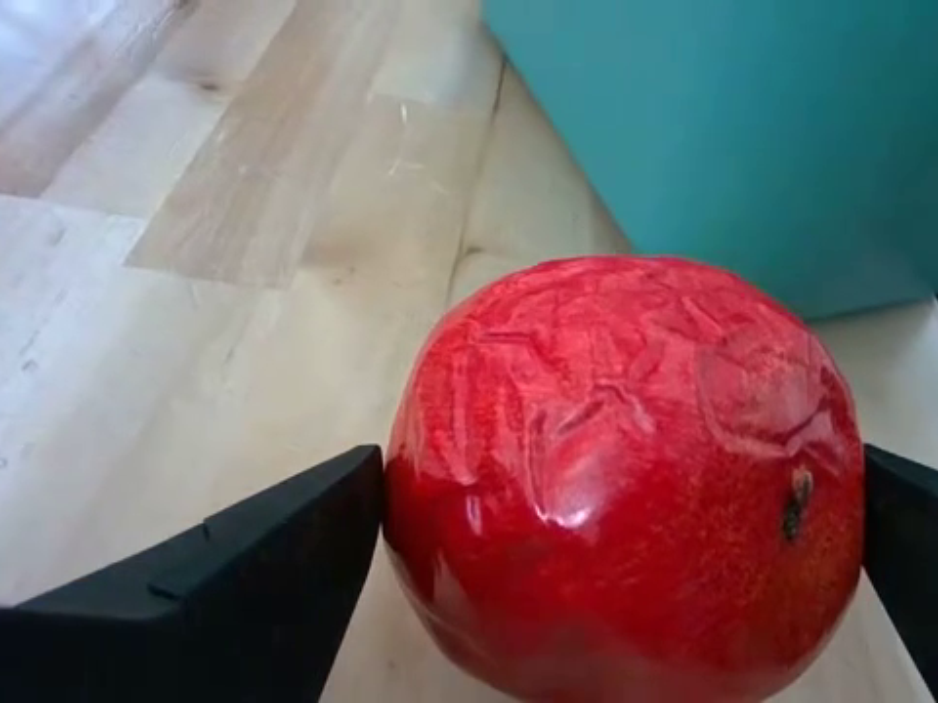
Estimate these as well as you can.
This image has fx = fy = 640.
I need the red round fruit at pixel 628,500 at the teal bin at pixel 829,145. Do I move it left or right in the picture?
right
To get to the teal bin at pixel 829,145, which way along the depth axis does the red round fruit at pixel 628,500 move, closer to the camera or farther from it?
farther
which way does the teal bin at pixel 829,145 move in the image to get to the red round fruit at pixel 628,500, up or down?
down
